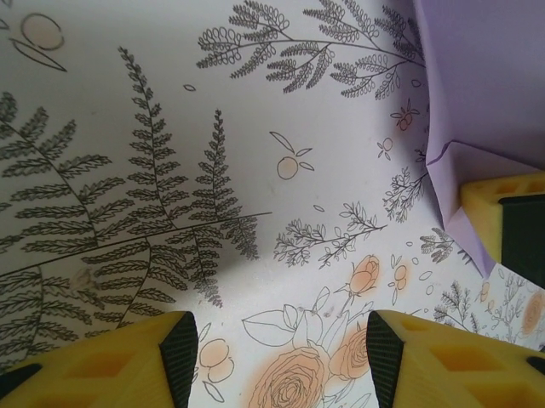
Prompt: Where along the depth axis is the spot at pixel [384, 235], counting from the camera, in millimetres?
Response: 150 millimetres.

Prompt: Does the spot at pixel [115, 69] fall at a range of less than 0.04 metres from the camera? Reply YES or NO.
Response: NO.

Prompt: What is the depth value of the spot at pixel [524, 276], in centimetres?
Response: 14.9 centimetres.

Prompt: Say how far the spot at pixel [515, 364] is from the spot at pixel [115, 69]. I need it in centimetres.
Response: 10.6 centimetres.

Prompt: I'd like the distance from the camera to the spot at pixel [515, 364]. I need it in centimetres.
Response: 6.0 centimetres.

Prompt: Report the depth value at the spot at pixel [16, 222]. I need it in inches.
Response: 2.9 inches.

